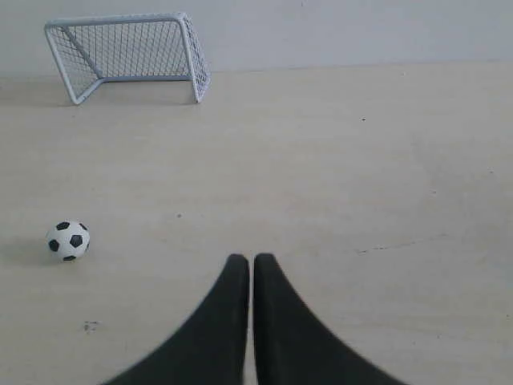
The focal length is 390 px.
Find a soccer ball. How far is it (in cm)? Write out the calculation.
Pixel: (68, 238)
Edges: (60, 223), (77, 258)
Span in the image = √((77 - 60)² + (258 - 223)²) = 39 px
Physical span ≈ 3.4 cm
Depth = focal length × physical span / span in the image = 390 × 3.4 / 39 = 34.0 cm
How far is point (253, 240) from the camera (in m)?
0.359
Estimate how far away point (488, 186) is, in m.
0.394
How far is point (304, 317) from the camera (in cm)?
8.2
